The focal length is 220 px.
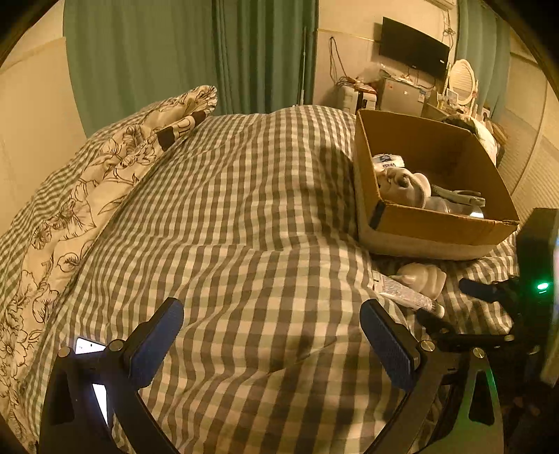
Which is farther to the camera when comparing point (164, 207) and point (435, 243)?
point (164, 207)

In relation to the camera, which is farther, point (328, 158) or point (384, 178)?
point (328, 158)

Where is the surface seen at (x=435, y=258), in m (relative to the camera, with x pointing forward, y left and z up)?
(0.210, -0.203, -0.025)

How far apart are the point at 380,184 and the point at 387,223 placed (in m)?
0.061

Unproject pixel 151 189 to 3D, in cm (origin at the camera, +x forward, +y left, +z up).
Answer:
(34.4, 22.0, 9.0)

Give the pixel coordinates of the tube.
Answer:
[408,297]

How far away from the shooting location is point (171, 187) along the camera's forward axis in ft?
1.109

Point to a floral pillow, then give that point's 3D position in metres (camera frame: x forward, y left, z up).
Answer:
(105, 175), at (0.286, 0.297, 0.114)

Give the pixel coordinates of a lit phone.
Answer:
(90, 349)

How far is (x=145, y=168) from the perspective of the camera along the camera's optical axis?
12.54 inches

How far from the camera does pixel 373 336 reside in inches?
3.54

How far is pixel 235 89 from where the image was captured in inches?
66.55

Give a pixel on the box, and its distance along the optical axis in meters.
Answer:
(429, 223), 0.164 meters

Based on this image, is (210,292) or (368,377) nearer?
(368,377)

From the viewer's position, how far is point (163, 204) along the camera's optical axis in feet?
1.042

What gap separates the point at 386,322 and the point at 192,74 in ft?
5.752

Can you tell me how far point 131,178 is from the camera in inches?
11.53

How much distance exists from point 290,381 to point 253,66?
219.9 cm

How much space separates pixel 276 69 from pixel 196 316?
2110mm

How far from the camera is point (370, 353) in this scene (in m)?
0.123

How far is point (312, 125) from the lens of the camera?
31.6cm
